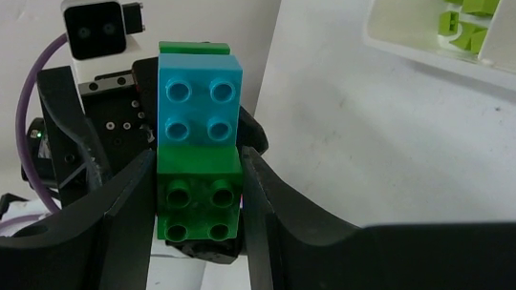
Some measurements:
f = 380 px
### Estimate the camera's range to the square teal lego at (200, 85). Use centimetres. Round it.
14

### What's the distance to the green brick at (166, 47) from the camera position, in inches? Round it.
6

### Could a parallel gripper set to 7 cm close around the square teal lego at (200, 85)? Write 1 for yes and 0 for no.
1

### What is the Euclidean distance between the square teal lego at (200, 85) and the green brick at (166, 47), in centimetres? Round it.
3

